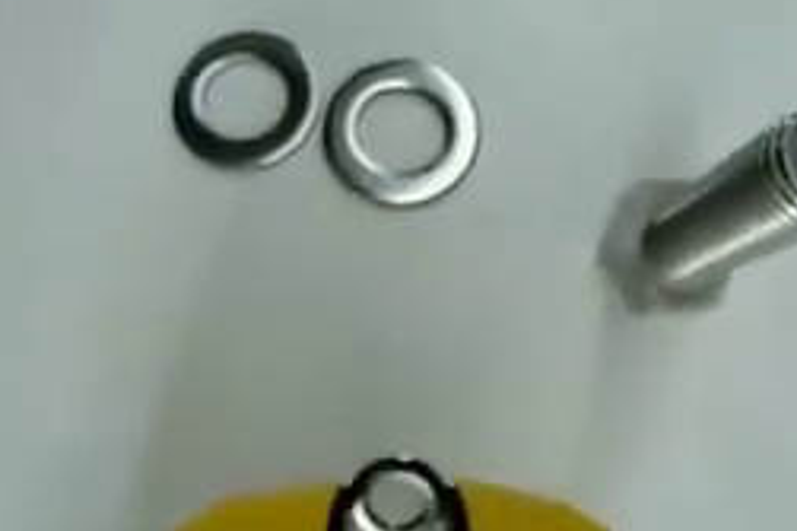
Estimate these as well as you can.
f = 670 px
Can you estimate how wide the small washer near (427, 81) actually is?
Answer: 3.5 cm
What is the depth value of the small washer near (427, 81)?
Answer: 15.8 cm
